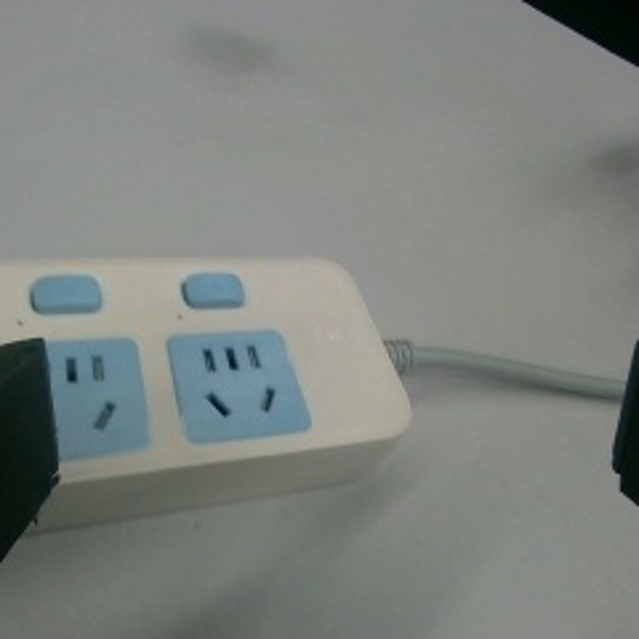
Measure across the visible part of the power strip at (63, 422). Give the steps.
Physical span ≈ 7.5 cm
Edge pixels: (62, 261), (64, 524)
Span in pixels = √((64 − 62)² + (524 − 261)²) = 263 px
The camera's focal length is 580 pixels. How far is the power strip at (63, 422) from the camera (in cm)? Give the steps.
Depth = focal length × physical span / span in pixels = 580 × 7.5 / 263 = 16.5 cm
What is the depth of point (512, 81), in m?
0.42
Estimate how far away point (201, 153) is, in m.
0.27
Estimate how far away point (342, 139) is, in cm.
31.1
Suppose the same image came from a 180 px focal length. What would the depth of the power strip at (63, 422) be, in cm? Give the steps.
Depth = focal length × physical span / span in pixels = 180 × 7.5 / 263 = 5.1 cm
